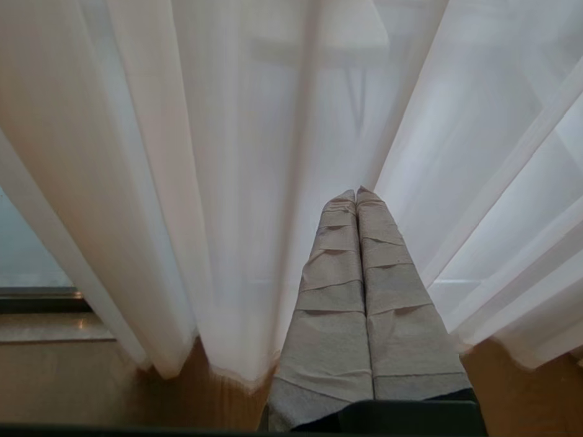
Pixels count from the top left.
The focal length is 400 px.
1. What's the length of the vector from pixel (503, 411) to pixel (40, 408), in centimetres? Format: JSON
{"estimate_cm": 118.5}
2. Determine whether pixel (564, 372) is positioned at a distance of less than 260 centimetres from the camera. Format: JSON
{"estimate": true}
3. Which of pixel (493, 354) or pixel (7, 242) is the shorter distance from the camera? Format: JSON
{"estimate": "pixel (493, 354)"}
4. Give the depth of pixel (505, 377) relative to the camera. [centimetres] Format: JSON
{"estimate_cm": 107.5}
